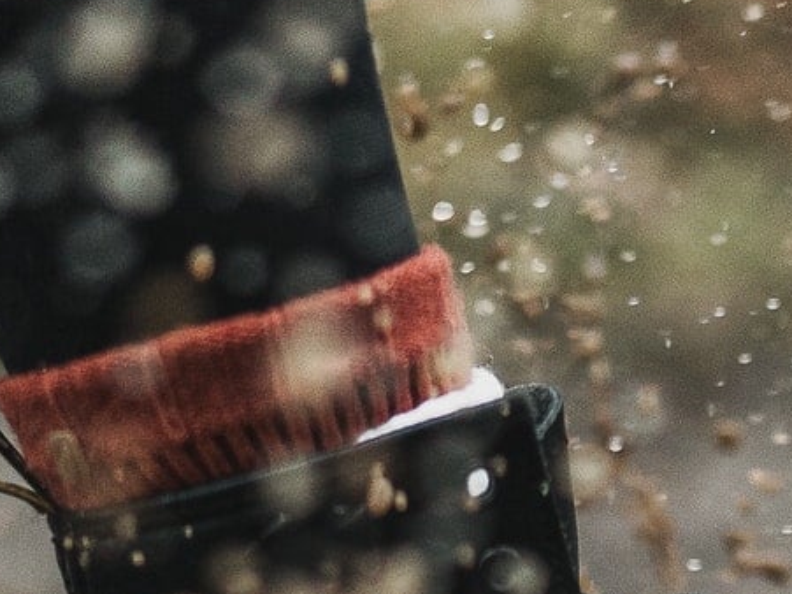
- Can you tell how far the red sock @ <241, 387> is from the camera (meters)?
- 0.79 m.
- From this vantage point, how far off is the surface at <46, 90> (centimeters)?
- 77 cm.
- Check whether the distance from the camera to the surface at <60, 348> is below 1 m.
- Yes.
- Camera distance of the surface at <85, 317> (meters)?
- 0.79 m.
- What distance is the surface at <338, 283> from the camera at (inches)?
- 31 in.
